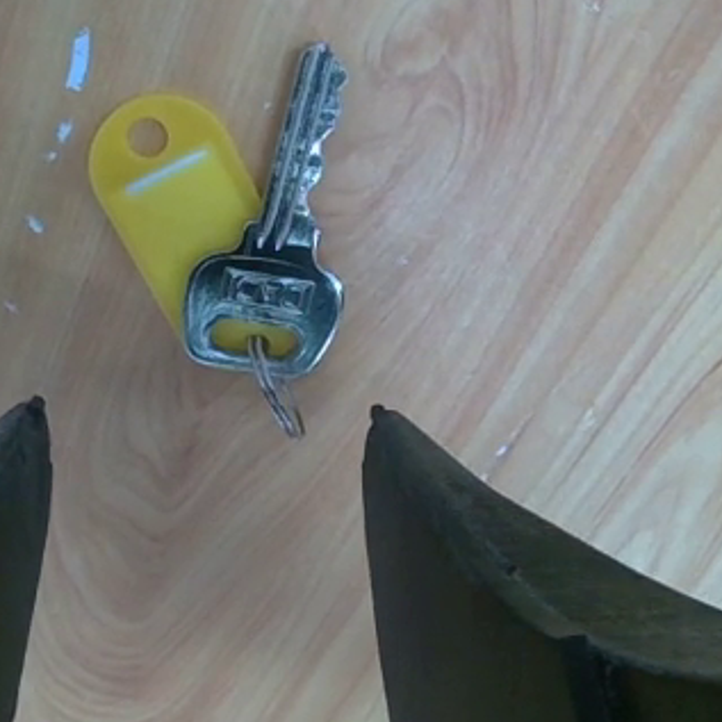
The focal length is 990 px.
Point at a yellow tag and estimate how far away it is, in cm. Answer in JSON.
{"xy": [174, 187], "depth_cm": 15.0}
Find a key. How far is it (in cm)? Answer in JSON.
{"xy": [260, 288], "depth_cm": 15.5}
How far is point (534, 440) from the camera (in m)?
0.176
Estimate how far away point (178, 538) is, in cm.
18.2
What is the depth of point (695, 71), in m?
0.149
